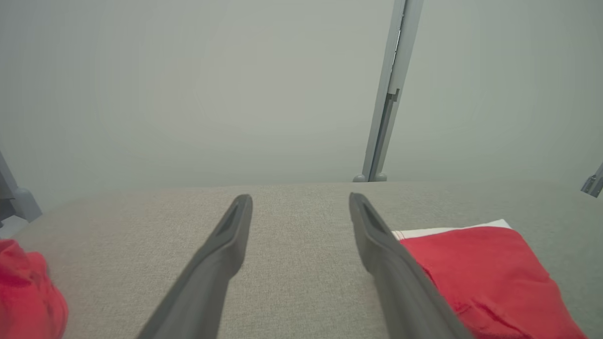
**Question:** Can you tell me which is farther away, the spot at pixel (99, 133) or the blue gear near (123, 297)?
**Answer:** This photo doesn't show any blue gear.

